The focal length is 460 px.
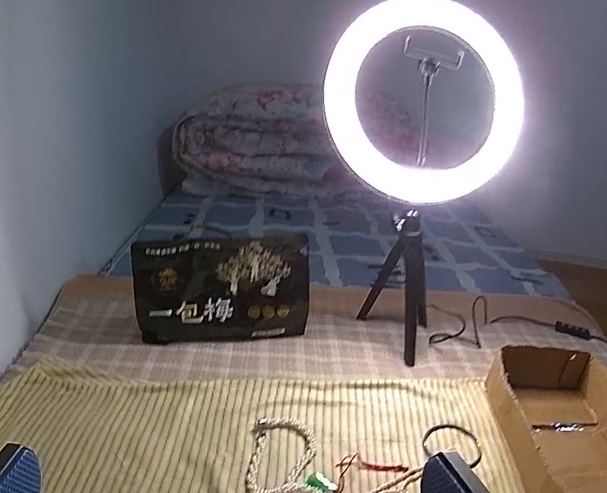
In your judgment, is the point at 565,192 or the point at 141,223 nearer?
the point at 141,223

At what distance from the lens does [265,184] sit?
1.34m

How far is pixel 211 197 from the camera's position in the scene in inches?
52.12

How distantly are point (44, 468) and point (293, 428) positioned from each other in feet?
0.88

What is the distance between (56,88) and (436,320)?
72.2cm

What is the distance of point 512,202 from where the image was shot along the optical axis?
6.373 ft

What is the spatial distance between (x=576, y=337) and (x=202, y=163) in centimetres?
104.6

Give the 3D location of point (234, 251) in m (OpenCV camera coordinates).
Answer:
(-0.090, 0.006, 0.600)

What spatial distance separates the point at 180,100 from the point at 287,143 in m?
0.49

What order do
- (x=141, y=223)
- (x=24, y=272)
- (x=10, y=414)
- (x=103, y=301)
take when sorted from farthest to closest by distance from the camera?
(x=141, y=223), (x=103, y=301), (x=24, y=272), (x=10, y=414)

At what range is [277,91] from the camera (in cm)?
130.8

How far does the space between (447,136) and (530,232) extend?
66.15 inches

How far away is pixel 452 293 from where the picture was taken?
2.683 ft

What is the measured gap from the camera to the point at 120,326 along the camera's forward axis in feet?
2.07

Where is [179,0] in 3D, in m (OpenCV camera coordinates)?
(-0.395, -0.895, 1.445)

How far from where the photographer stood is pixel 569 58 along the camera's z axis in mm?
1688

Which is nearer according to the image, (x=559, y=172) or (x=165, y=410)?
(x=165, y=410)

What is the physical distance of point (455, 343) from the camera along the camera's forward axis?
668 mm

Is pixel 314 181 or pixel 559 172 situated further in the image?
pixel 559 172

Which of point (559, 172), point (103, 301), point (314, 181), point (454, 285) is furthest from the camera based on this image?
point (559, 172)

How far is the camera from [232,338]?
2.048 feet

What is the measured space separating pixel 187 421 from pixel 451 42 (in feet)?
1.77

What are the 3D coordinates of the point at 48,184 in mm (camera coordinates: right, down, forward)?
(-392, -110, 644)
